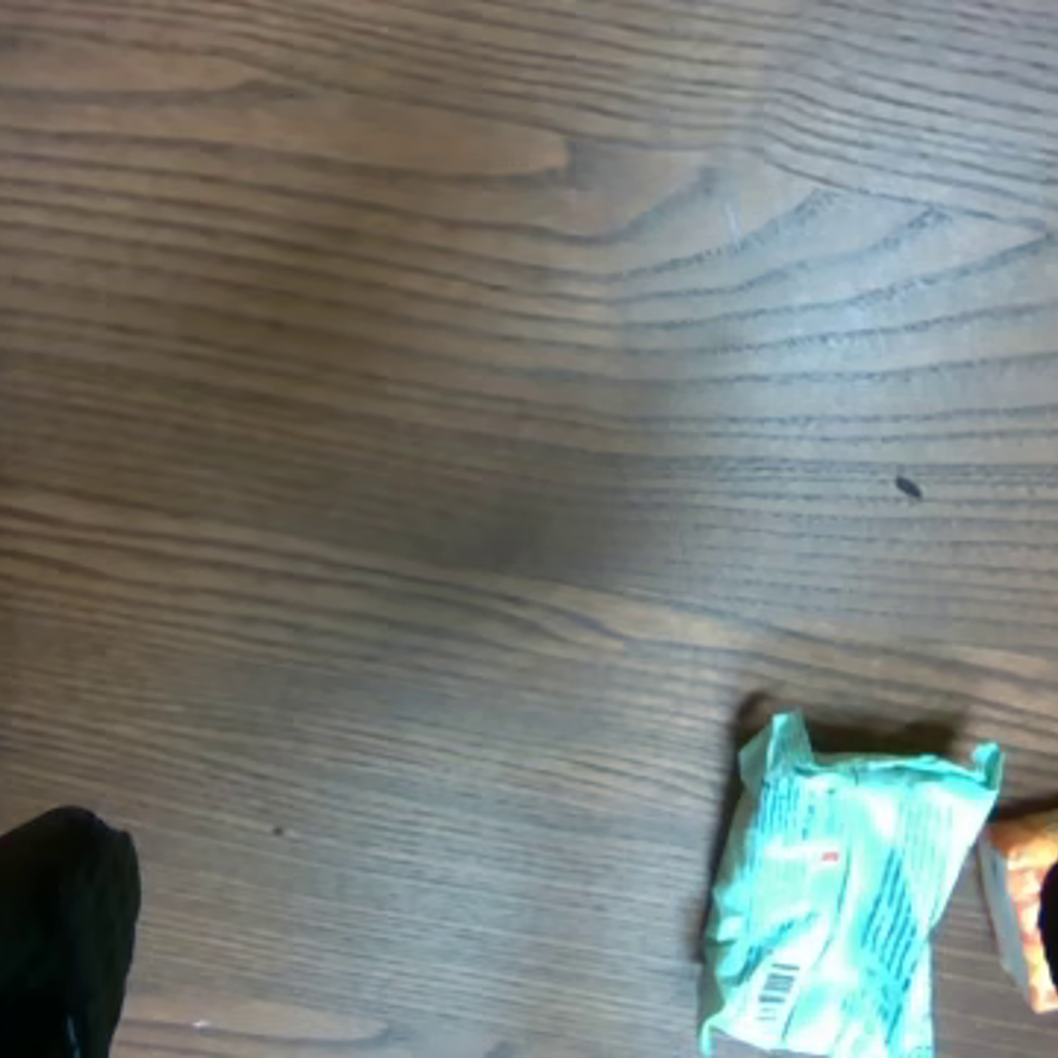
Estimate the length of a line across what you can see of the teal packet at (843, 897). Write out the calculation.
Real size ≈ 6.3 cm
Edges: (722, 874), (939, 916)
Apparent size = √((939 − 722)² + (916 − 874)²) = 221 px
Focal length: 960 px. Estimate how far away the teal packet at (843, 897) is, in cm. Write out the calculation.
Distance from the camera = focal length × real size ÷ apparent size = 960 × 6.3 ÷ 221 = 27.4 cm
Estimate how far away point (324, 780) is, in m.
0.297
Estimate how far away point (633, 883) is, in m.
0.305
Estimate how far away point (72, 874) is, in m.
0.088
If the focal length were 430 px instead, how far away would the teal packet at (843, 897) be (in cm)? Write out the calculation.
Distance from the camera = focal length × real size ÷ apparent size = 430 × 6.3 ÷ 221 = 12.3 cm
